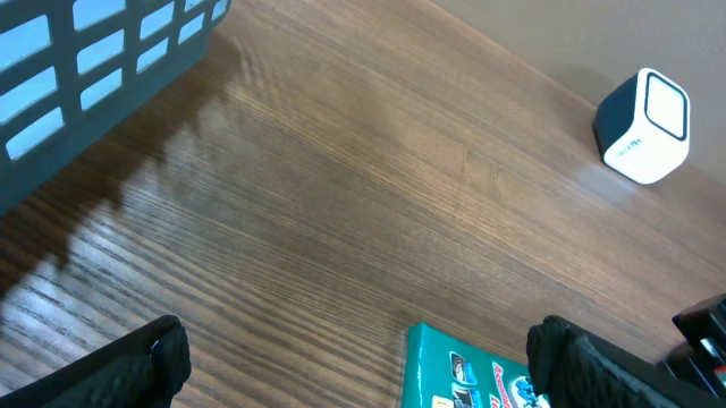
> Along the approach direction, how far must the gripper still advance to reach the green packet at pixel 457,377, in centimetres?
7 centimetres.
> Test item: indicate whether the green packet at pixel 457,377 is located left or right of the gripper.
Right.
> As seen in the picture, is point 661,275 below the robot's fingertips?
No.
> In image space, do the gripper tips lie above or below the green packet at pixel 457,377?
Above.
